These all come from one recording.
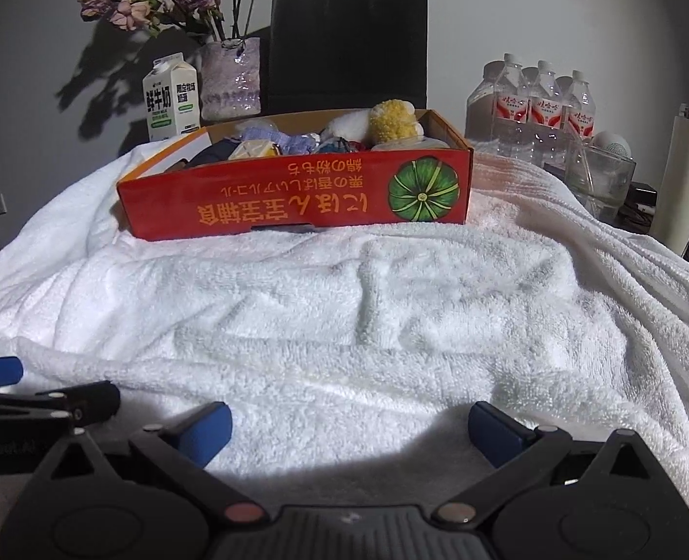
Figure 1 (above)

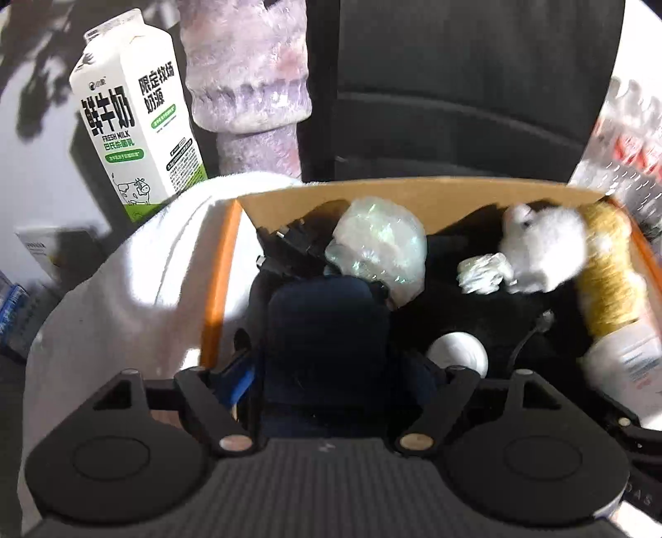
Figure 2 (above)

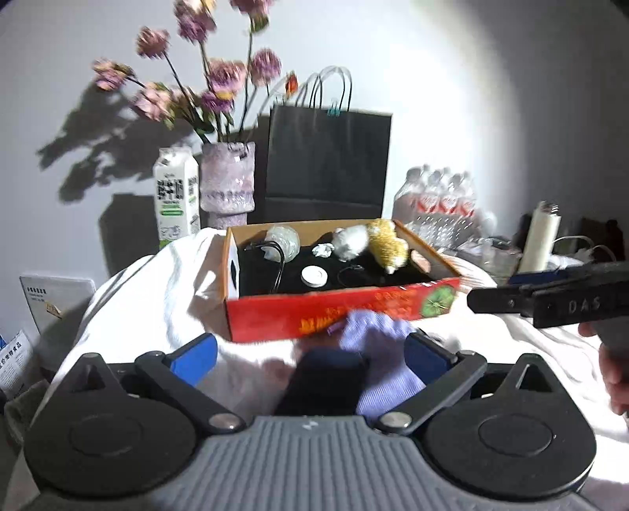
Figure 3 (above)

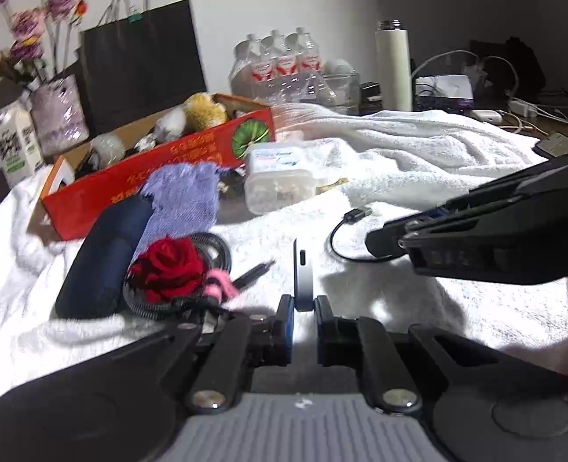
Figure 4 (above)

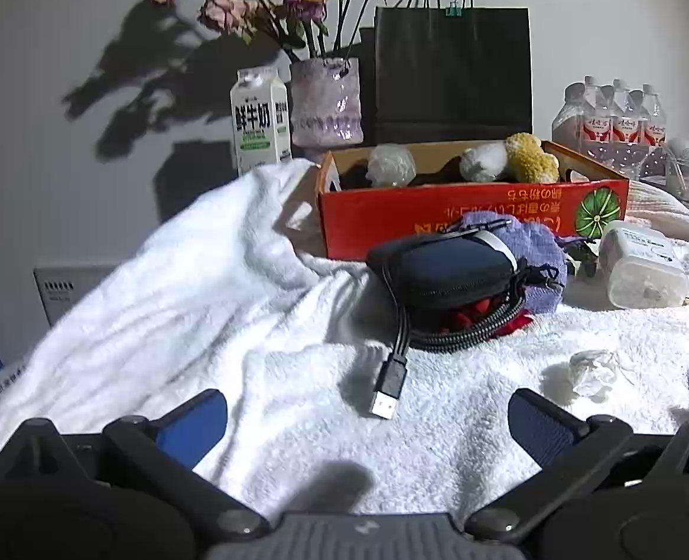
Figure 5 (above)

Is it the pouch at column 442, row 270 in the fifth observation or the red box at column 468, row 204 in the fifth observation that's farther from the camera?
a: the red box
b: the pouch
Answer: a
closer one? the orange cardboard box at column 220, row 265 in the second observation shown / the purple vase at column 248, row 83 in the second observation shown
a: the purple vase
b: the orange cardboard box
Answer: b
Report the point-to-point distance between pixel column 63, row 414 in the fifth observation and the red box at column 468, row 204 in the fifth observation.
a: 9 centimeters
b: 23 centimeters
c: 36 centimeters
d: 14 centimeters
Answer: c
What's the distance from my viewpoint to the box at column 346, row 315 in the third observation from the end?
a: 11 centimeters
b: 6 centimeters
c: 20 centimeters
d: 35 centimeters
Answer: d
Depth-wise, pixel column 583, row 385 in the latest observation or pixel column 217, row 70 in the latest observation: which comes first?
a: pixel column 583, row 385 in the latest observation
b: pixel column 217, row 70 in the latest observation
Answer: a
